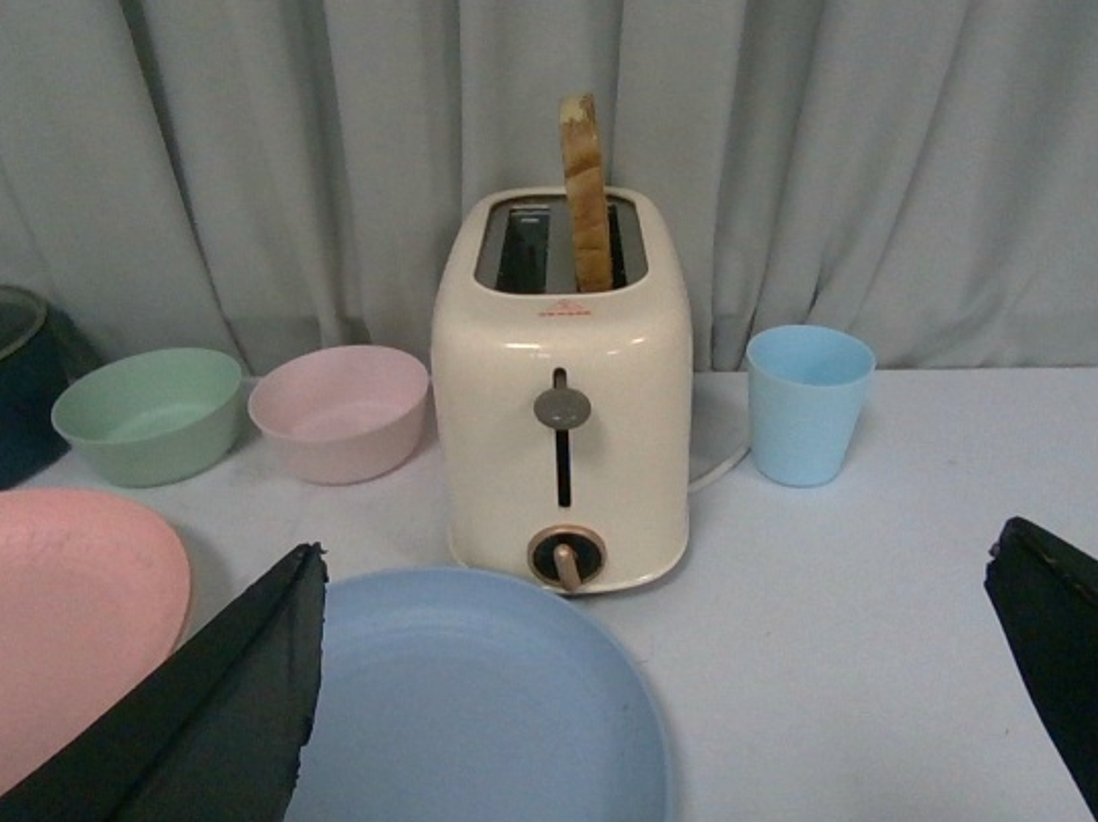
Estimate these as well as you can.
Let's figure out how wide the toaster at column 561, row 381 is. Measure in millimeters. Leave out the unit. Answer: 120
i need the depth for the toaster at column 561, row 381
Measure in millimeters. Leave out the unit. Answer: 359
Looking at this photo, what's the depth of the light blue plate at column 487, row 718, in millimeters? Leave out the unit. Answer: 369
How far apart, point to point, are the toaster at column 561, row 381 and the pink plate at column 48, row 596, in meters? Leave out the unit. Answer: 0.312
